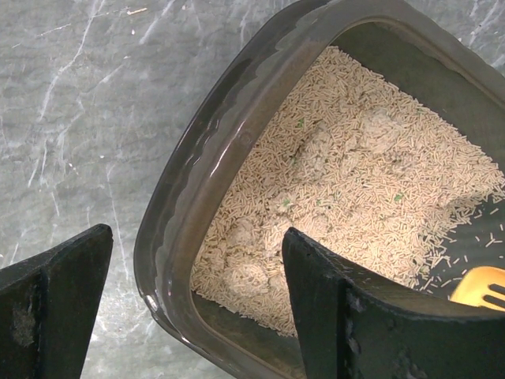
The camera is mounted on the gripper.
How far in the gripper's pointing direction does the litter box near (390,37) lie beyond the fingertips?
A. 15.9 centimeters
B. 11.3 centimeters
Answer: B
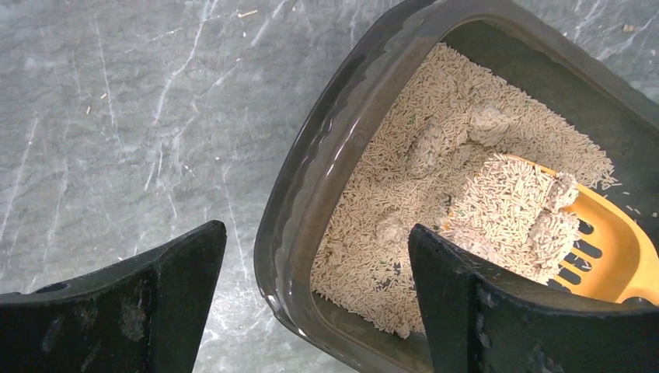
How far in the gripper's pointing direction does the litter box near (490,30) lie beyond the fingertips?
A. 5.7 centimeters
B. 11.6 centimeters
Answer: B
